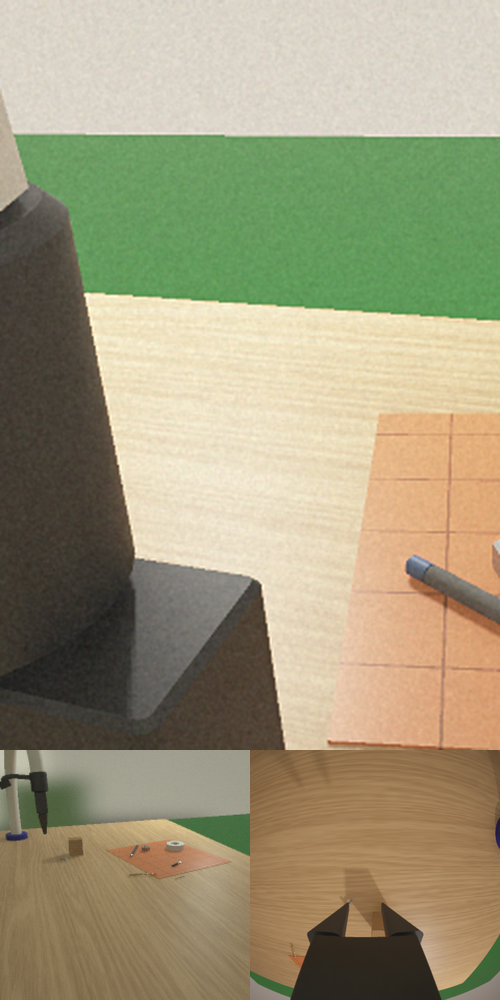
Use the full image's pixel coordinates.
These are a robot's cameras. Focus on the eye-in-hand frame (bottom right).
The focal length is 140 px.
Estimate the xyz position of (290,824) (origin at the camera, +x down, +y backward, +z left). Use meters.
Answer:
(-0.095, -0.211, 0.158)

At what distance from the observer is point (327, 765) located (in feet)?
0.578

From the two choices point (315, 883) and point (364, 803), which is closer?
point (364, 803)

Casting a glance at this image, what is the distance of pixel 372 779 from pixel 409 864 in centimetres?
16.4

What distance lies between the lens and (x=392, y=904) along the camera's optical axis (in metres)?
0.276

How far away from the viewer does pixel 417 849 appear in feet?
0.776

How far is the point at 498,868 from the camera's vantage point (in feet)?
0.831

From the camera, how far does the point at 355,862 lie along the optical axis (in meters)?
0.243

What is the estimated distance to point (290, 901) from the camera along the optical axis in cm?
27.1

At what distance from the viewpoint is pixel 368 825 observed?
22.0 centimetres

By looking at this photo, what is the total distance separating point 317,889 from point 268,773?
0.904 feet

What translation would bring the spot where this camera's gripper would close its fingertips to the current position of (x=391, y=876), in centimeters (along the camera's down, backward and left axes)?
(-3.6, -8.5, -4.2)

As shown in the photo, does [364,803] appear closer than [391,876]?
Yes

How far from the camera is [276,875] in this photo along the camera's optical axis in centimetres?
24.7

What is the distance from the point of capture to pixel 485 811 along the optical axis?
0.206 meters

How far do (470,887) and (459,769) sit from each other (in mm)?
255

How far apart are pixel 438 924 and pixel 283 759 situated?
0.507 metres

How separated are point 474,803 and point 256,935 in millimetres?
728

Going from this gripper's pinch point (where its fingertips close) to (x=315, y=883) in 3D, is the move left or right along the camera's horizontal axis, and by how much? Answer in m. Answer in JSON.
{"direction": "left", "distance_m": 0.105}

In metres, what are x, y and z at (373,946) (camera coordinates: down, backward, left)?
(0.051, -0.089, 0.001)

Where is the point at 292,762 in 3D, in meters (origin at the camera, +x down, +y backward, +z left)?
(-0.215, -0.165, 0.153)

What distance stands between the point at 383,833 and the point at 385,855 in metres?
0.040

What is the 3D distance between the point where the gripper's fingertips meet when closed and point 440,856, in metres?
0.171
